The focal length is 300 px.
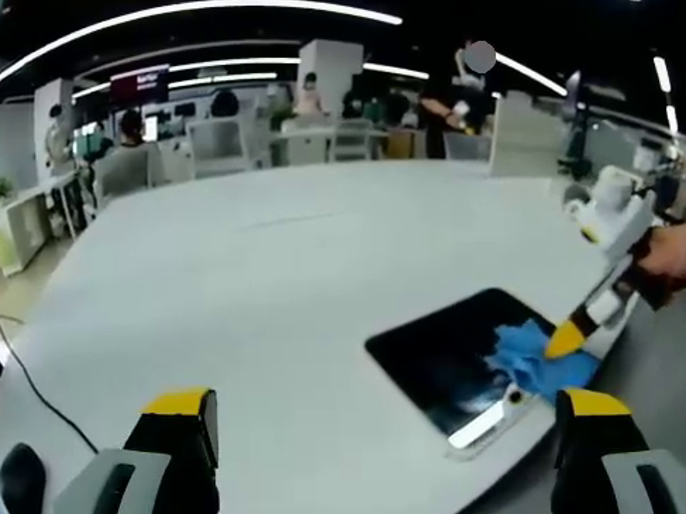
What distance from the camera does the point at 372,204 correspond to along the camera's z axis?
736mm

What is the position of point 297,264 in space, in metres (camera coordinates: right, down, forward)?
(-0.071, 0.011, 0.465)

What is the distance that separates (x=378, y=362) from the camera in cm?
28.1

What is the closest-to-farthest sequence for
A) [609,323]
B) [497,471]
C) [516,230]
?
[497,471], [609,323], [516,230]

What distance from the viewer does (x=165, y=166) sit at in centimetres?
246.8

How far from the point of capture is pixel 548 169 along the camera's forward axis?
129.0 cm

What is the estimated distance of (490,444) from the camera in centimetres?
18.9

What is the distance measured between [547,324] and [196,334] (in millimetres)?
434

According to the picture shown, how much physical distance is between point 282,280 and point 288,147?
2.763m

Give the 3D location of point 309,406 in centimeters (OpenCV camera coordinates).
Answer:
(-3.2, 13.0, 23.8)

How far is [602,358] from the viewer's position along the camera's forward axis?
248 millimetres

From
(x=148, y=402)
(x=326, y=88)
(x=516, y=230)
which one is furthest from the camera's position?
(x=326, y=88)

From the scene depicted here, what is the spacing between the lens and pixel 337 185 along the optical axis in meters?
0.917

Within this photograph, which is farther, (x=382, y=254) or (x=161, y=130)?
(x=161, y=130)

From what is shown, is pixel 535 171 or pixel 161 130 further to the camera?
pixel 161 130

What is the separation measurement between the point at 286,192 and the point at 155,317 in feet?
1.886

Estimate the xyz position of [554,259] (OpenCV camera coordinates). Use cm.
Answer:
(41.7, 0.4, 48.6)

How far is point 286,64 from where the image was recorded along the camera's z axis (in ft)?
9.503

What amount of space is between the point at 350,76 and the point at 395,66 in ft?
1.962

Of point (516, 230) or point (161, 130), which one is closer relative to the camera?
point (516, 230)

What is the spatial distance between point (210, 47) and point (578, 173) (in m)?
3.682

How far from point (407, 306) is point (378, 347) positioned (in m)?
0.088

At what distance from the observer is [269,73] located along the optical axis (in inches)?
113.42
